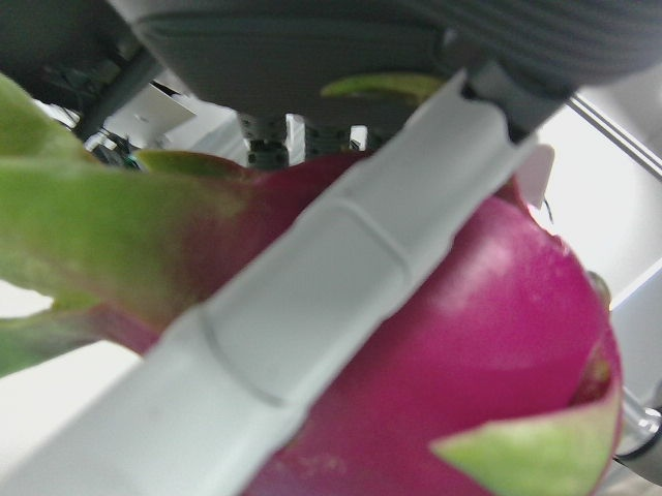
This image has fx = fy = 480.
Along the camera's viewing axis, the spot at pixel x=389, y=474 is 0.094 m out.
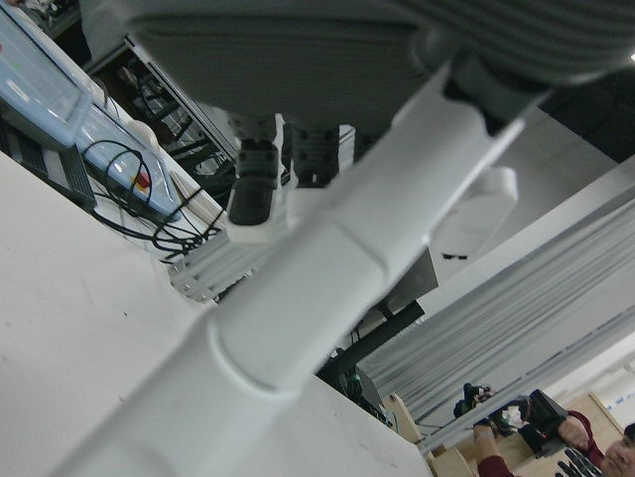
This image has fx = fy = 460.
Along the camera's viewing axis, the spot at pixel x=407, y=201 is 0.079 m out.
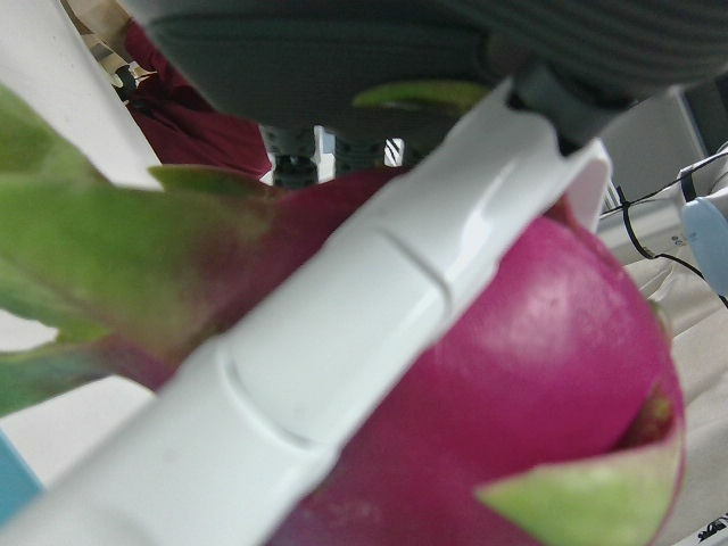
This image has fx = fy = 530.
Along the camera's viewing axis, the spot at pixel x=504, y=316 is 0.092 m out.
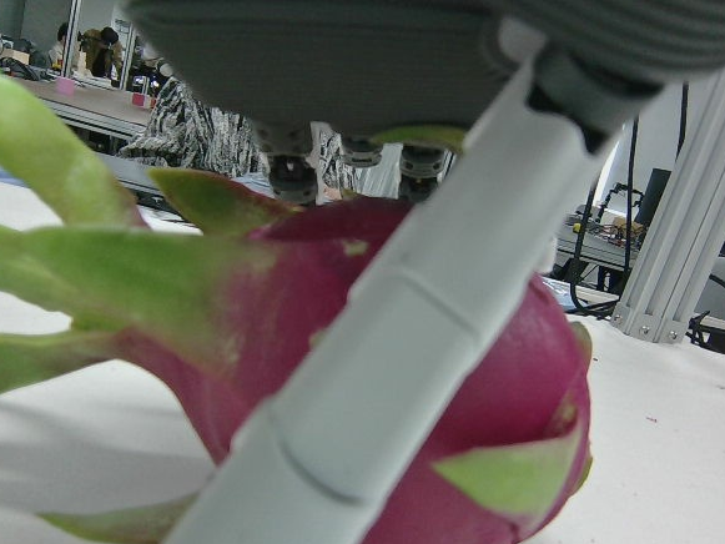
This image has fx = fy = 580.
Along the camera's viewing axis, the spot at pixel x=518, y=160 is 0.071 m out.
